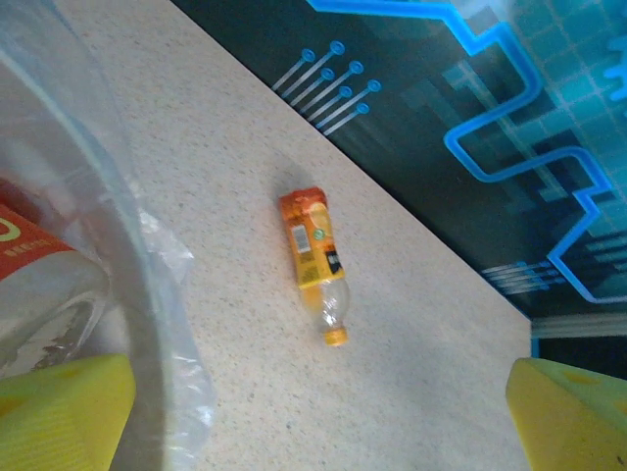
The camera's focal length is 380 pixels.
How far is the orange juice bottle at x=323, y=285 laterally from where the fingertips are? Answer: 0.2 in to the right
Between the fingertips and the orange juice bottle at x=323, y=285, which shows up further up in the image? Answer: the orange juice bottle at x=323, y=285
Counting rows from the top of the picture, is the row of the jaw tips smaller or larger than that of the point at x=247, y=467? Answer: smaller
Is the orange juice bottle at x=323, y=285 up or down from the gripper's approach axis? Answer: down
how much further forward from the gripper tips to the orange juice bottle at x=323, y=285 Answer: 12.9 in
